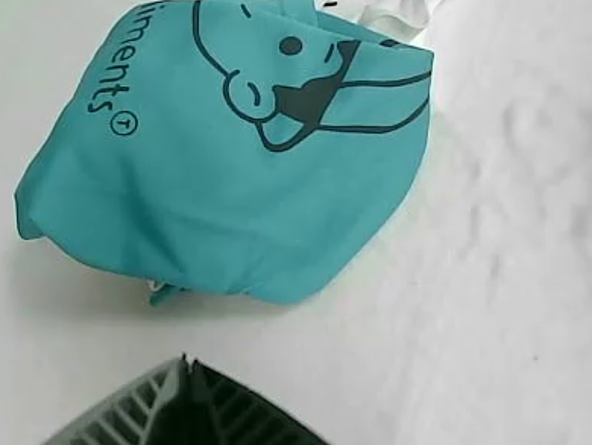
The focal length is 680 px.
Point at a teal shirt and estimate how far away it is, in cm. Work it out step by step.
Position in the image: (239, 137)
Opposite edges: (88, 68), (376, 228)
Size in the image = √((376 - 88)² + (228 - 68)²) = 329 px
Real size ≈ 15.6 cm
Depth = focal length · real size / size in the image = 680 · 15.6 / 329 = 32.2 cm
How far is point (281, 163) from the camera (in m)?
0.295
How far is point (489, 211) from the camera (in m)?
0.285
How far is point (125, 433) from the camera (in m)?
0.108
